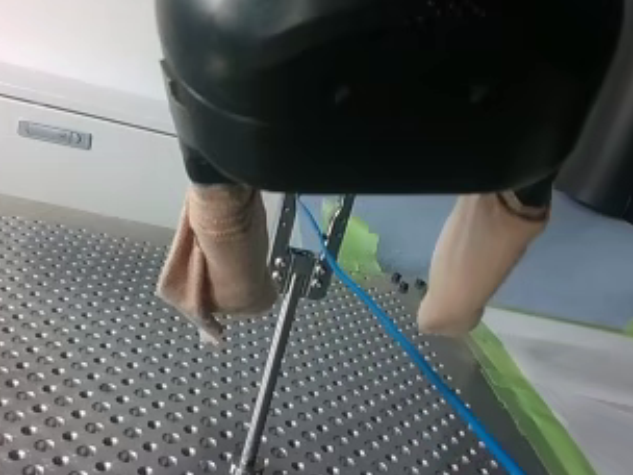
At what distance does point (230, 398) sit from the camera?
39.2 centimetres

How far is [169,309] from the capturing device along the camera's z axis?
1.620 ft

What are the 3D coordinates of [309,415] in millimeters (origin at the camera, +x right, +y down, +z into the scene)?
(-5, 112, 396)

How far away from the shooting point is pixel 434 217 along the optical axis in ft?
3.255

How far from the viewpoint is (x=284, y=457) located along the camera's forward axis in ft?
1.152

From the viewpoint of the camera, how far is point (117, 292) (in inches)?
19.83

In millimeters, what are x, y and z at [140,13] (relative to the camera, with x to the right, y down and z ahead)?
(-331, -421, 1208)

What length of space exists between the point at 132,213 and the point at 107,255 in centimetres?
56.5

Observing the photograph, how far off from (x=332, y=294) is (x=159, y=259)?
169mm

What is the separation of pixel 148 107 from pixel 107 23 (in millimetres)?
184

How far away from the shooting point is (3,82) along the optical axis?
1043 mm

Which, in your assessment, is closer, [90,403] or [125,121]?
[90,403]

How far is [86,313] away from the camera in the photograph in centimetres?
45.4

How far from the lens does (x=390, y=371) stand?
0.487m

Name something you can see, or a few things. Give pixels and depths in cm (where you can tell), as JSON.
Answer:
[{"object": "green tape", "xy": [525, 411], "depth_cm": 48.2}, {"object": "blue cable", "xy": [411, 353]}, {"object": "thin post", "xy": [271, 380], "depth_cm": 31.1}, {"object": "desk", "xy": [26, 348], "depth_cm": 39.0}]

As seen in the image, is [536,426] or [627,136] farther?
[627,136]

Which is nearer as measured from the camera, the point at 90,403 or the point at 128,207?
the point at 90,403

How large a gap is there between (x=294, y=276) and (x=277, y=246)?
0.66 inches
